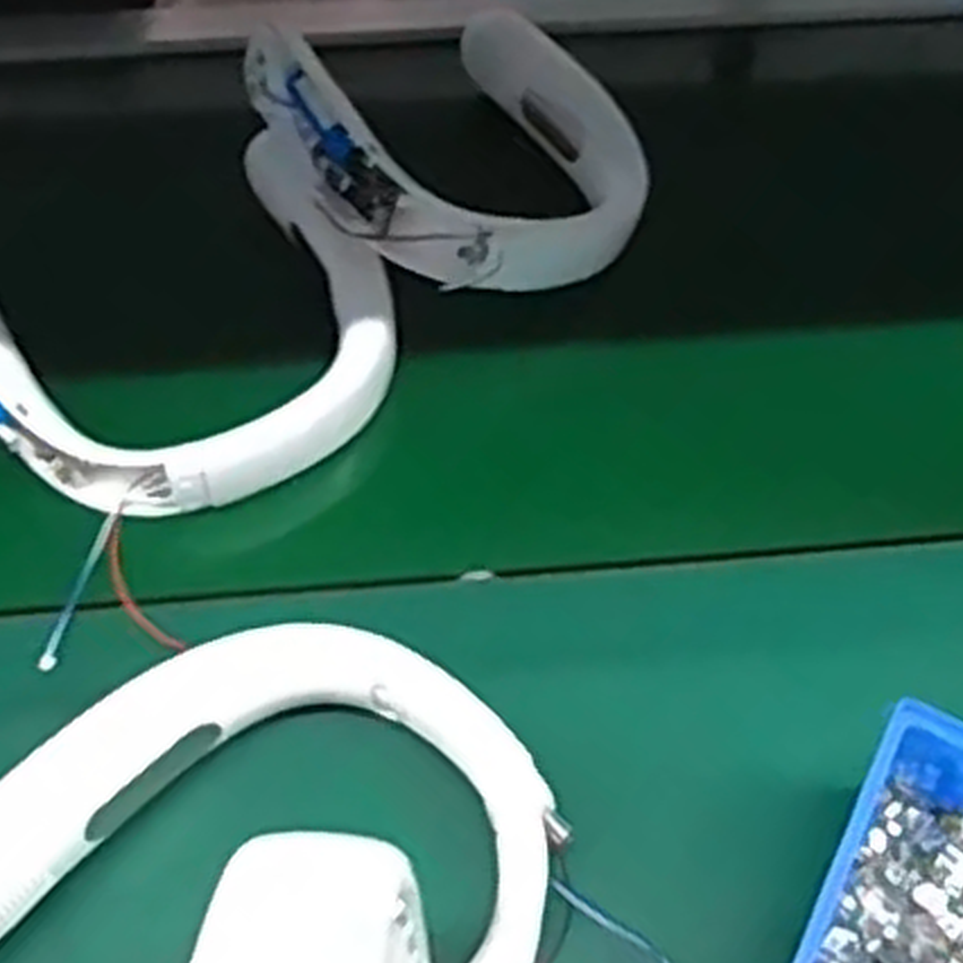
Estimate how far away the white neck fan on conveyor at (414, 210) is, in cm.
68.8
